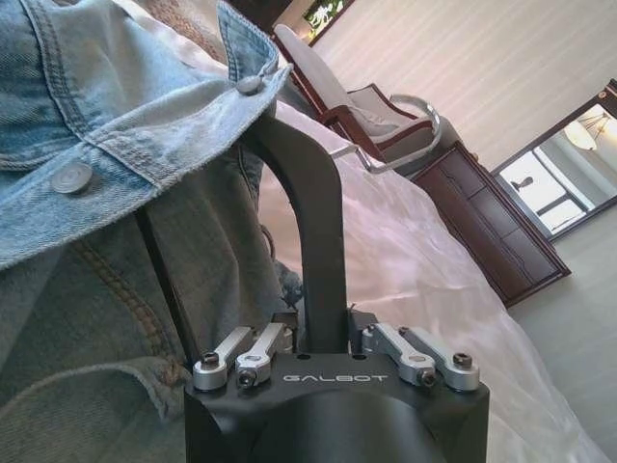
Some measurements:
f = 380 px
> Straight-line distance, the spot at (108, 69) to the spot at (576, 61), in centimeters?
Looks like 360.8 cm.
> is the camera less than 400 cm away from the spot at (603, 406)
yes
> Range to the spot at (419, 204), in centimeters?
That's 113.0 cm.
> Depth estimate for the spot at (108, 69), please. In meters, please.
About 0.231 m from the camera.
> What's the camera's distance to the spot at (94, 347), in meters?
Maybe 0.179 m.
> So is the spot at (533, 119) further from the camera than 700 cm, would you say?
no
